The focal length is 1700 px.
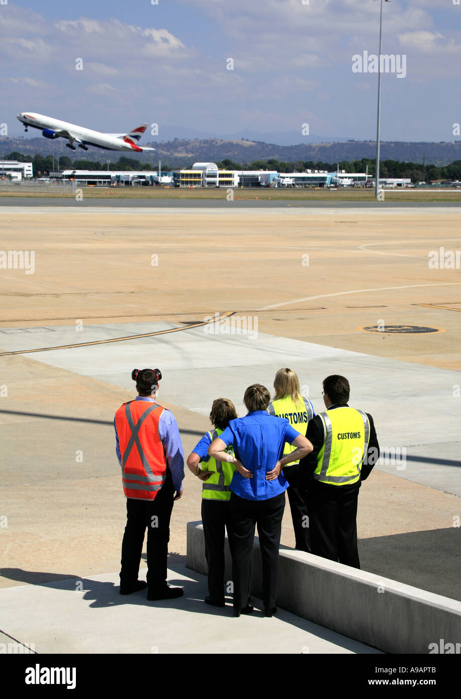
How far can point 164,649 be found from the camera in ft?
39.2

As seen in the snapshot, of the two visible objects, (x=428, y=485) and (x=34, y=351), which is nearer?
(x=428, y=485)

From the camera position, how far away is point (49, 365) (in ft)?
114

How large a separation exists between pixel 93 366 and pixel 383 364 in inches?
235

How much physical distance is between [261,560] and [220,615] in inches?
32.5

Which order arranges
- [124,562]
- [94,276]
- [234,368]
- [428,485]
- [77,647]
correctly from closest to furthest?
[77,647] → [124,562] → [428,485] → [234,368] → [94,276]

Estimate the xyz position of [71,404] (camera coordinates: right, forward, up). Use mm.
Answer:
(-2651, 28406, -919)

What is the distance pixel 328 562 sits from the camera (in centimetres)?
1341

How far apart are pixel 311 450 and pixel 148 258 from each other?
65466 mm

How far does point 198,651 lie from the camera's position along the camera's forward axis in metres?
11.9

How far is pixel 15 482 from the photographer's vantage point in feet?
67.1

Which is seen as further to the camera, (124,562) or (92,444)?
(92,444)

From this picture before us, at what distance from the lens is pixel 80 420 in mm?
26406

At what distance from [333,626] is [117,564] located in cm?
344

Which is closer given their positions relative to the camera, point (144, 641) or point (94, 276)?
point (144, 641)

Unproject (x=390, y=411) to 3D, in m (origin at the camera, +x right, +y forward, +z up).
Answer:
(2.61, 27.66, -1.00)

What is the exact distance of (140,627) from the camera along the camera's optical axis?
12.8m

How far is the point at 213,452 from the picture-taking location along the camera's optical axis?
43.9 feet

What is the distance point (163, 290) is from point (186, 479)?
37.5m

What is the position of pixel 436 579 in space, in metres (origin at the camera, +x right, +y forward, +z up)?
(1.81, 14.99, -2.02)

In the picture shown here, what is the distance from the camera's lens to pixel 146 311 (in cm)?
5016

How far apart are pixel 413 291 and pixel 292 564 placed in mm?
46669

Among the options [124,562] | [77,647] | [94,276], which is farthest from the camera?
[94,276]
